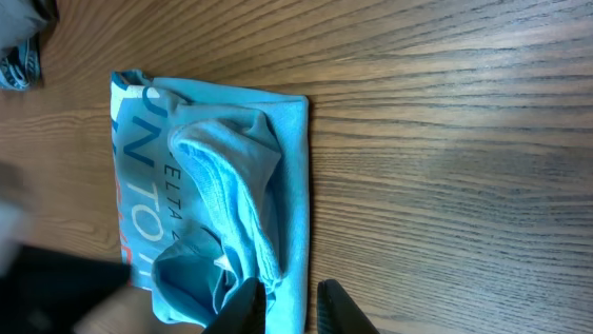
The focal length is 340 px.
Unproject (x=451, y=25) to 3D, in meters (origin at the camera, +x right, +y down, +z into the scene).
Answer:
(0.074, -0.067, 0.165)

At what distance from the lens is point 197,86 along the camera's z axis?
26.1cm

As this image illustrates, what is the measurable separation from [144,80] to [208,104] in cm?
7.7

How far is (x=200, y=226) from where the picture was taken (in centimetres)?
27.1

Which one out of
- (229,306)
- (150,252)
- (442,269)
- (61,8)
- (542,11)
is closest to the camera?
(229,306)

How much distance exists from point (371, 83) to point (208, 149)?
10.1cm

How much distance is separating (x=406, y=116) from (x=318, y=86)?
5.7 centimetres

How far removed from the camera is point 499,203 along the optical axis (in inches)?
6.76

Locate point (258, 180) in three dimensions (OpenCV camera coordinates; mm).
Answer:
(-23, 8, 210)

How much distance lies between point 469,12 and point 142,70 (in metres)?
0.269

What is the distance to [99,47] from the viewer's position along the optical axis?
34.4 cm

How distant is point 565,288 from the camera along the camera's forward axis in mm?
165

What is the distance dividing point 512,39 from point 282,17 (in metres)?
0.127

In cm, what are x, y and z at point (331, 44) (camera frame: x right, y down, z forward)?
(2.0, -7.2, 20.1)

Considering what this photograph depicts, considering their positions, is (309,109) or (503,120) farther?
(309,109)

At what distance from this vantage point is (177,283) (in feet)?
0.853

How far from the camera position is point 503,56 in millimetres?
156

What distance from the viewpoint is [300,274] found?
0.798 ft

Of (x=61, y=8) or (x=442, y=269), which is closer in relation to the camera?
(x=442, y=269)

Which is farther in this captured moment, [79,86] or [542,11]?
[79,86]

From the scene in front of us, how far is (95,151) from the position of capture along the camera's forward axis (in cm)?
40.6

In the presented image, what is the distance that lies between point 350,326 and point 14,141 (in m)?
0.715

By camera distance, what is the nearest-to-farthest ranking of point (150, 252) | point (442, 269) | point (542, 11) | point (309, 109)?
point (542, 11) < point (442, 269) < point (309, 109) < point (150, 252)
